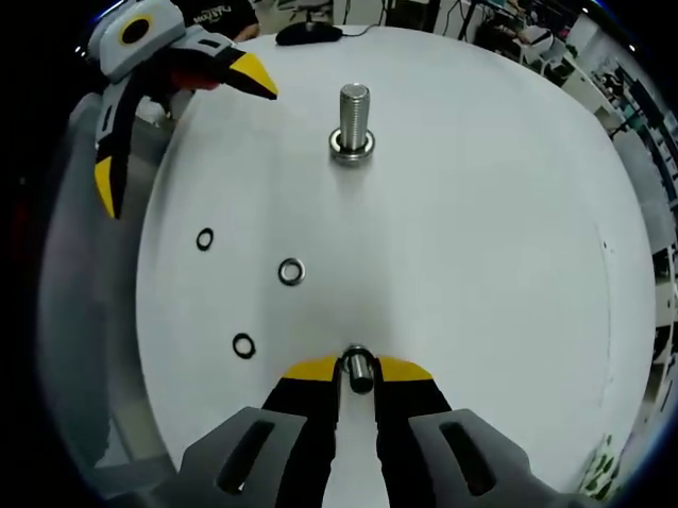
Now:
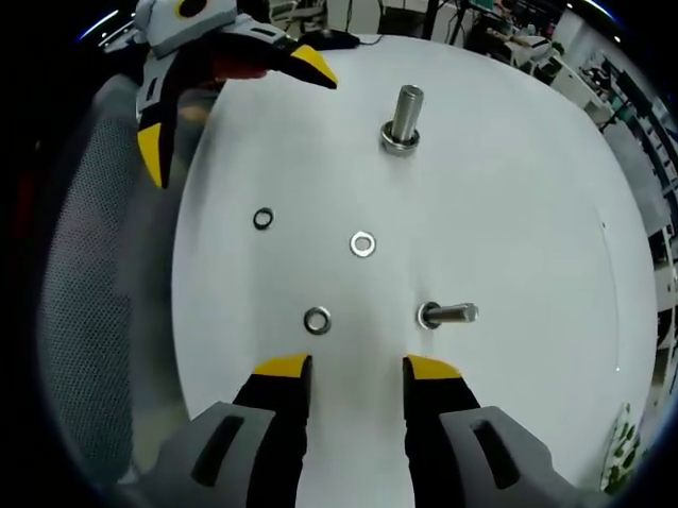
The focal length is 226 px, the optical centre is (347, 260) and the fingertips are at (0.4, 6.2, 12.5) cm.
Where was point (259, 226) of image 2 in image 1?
[201, 247]
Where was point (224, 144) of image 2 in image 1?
[188, 155]
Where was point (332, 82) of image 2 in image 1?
[271, 93]
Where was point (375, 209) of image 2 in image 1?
[316, 229]
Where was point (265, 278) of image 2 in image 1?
[203, 299]
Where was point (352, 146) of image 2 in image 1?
[302, 157]
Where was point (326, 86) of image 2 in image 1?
[267, 97]
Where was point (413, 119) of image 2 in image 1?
[363, 125]
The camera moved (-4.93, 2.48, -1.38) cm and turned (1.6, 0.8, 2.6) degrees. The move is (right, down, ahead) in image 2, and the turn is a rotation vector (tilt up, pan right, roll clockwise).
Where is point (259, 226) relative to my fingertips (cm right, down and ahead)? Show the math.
In image 1: (201, 247)
Lens distortion: too large to triangulate
Depth ~ 16.6 cm
Right of the camera ~ -6.9 cm
Down from the camera ~ -2.6 cm
From the fingertips = (right, down, depth) - fingertips = (-6.9, -2.6, 16.6) - (0.4, 6.2, 12.5) = (-7.3, -8.8, 4.1) cm
Between the fingers? no
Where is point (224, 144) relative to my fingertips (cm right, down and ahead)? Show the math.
In image 1: (188, 155)
Lens distortion: too large to triangulate
Depth ~ 19.4 cm
Right of the camera ~ -13.3 cm
Down from the camera ~ -12.6 cm
From the fingertips = (right, down, depth) - fingertips = (-13.3, -12.6, 19.4) - (0.4, 6.2, 12.5) = (-13.7, -18.8, 6.9) cm
Between the fingers? no
